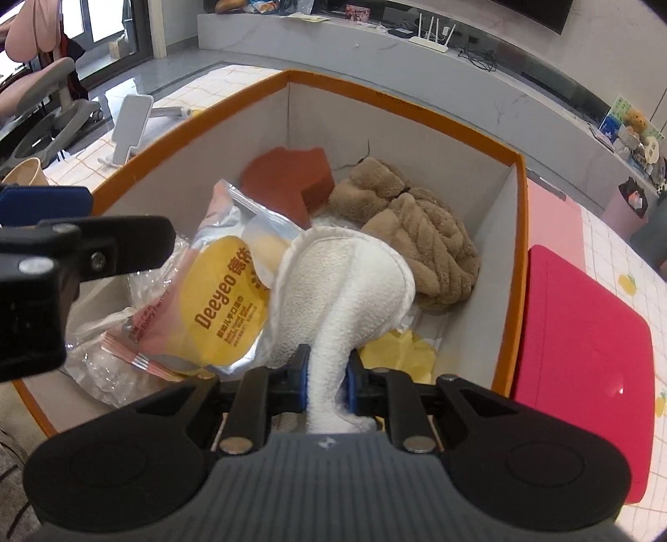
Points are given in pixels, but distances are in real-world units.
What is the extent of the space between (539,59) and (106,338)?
74.27 inches

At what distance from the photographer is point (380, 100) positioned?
0.706ft

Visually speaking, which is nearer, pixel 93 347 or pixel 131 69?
pixel 93 347

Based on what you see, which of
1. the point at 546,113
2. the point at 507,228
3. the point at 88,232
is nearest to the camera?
the point at 88,232

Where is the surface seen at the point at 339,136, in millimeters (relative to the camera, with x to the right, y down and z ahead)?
(10, -126, 255)

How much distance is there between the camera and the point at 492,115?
47.72 inches

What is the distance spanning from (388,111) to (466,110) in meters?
1.417

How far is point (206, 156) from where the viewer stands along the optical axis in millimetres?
195

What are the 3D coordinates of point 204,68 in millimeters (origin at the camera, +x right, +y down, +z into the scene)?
(-739, -1269, 1459)

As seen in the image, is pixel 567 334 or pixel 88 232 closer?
pixel 88 232

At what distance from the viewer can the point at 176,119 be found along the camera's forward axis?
1.126 ft

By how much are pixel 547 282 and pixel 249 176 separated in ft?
0.720

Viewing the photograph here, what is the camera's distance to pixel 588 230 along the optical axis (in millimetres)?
337

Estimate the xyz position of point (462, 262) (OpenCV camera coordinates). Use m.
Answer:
(0.094, -0.012, 0.205)

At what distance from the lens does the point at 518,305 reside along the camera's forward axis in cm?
11.5

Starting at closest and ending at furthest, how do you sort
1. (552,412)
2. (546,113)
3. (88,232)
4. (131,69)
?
(88,232), (552,412), (546,113), (131,69)

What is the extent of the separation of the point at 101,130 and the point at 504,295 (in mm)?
1658

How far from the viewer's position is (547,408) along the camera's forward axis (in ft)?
0.290

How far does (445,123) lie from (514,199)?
0.080m

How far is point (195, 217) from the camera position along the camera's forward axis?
8.46 inches

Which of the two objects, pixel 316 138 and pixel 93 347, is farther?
pixel 316 138

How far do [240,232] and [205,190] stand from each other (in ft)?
0.274

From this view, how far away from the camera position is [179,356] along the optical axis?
0.132 metres
